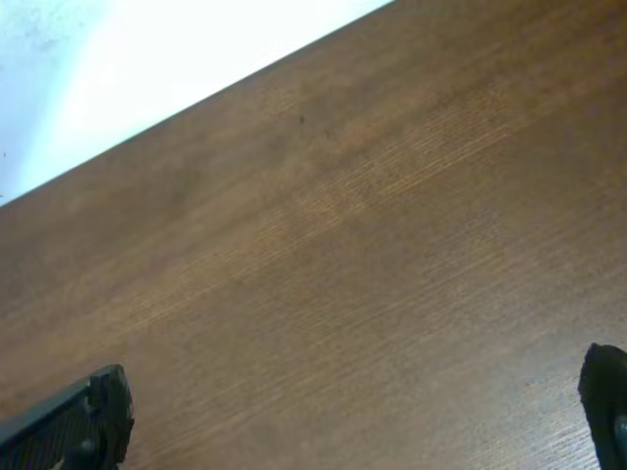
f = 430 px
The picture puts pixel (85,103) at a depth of thirty-one centimetres.
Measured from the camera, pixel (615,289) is twenty-nine centimetres away.
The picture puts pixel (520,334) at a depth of thirty centimetres.
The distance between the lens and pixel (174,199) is thirty-five centimetres.
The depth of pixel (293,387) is thirty-one centimetres.
